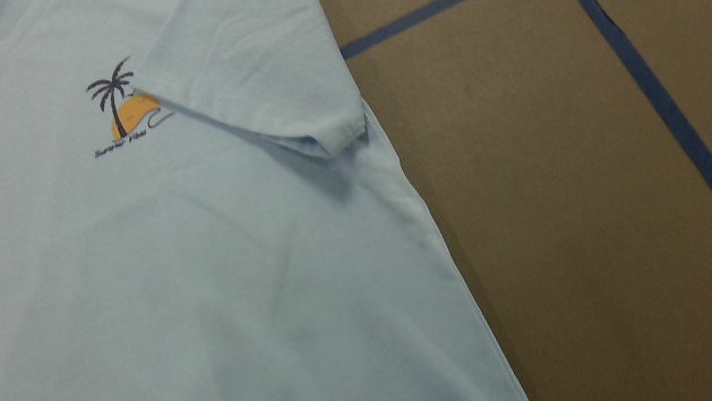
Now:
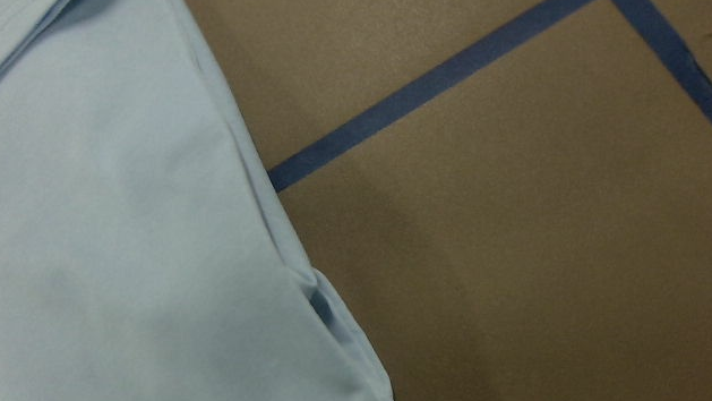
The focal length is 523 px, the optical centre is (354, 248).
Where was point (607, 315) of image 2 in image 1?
[517, 118]
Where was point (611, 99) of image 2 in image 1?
[537, 4]
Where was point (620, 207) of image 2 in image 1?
[533, 62]
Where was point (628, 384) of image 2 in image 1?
[524, 154]
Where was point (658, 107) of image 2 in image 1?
[563, 9]
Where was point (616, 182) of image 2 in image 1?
[533, 48]
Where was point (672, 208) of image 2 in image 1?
[563, 62]
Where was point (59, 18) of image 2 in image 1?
out of view
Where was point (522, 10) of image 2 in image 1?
out of view
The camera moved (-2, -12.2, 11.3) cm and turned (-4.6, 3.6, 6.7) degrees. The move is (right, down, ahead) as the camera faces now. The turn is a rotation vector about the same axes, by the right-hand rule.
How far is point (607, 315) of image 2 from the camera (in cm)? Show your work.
Same point in image 1: (517, 118)
Lens distortion: small
Without the rotation = (517, 118) rotated by (4.6, -3.6, -6.7) degrees = (466, 59)
Shift in y = 59 - 315 = -256 px
Pixels from centre = 59 - 248 = -189 px
Depth = (focal length * move down - pixels from centre * move ahead) / shift = (523 * (-12.2) - (-189) * 11.3) / (-256) = (-6380.6 - (-2135.7)) / (-256) = -4244.9 / (-256) = 16.6 cm
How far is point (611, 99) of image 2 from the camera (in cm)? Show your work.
Same point in image 1: (537, 4)
Lens distortion: small
Without the rotation = (537, 4) rotated by (4.6, -3.6, -6.7) degrees = (475, -63)
Shift in y = -63 - 99 = -162 px
Pixels from centre = -63 - 248 = -311 px
Depth = (focal length * move down - pixels from centre * move ahead) / shift = (523 * (-12.2) - (-311) * 11.3) / (-162) = (-6380.6 - (-3514.3)) / (-162) = -2866.3 / (-162) = 17.7 cm
